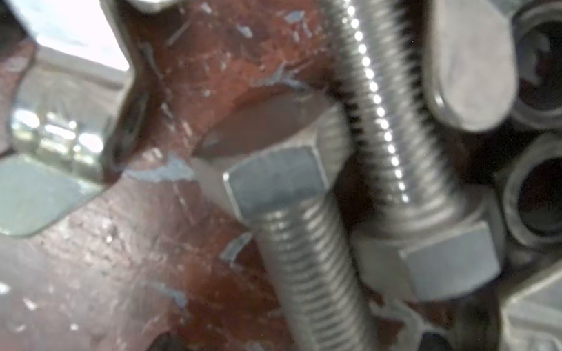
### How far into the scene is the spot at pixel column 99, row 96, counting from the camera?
The spot at pixel column 99, row 96 sits about 72 mm away.

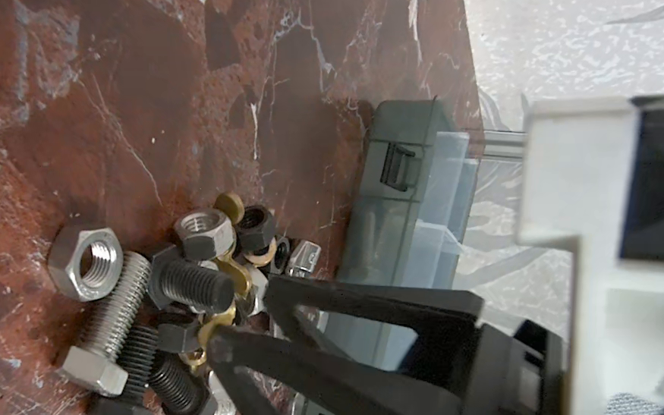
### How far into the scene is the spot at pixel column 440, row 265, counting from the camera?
The spot at pixel column 440, row 265 sits about 502 mm away.

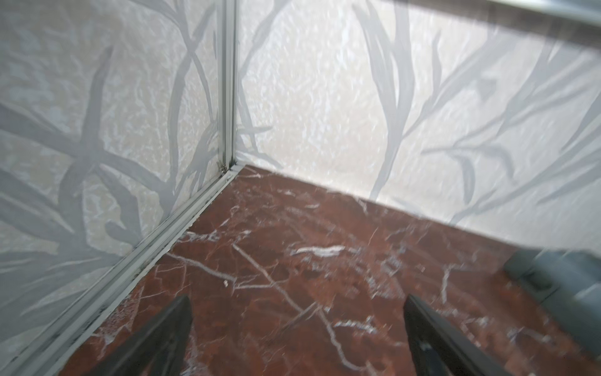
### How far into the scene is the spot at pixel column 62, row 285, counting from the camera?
The spot at pixel column 62, row 285 sits about 252 mm away.

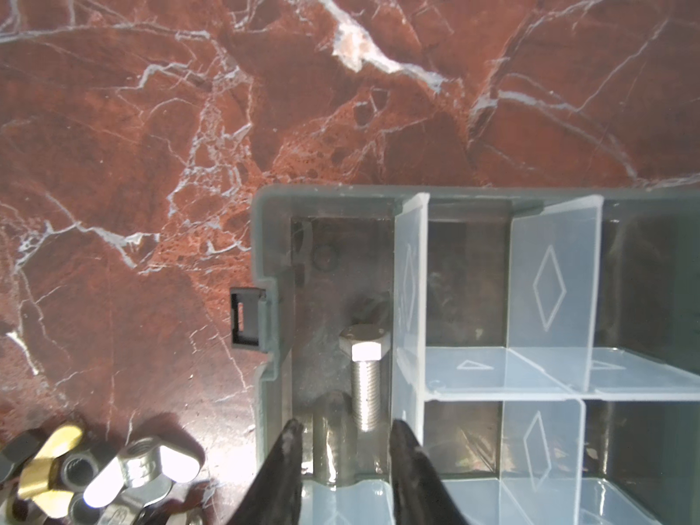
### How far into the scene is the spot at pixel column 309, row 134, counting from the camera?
The spot at pixel column 309, row 134 sits about 164 mm away.

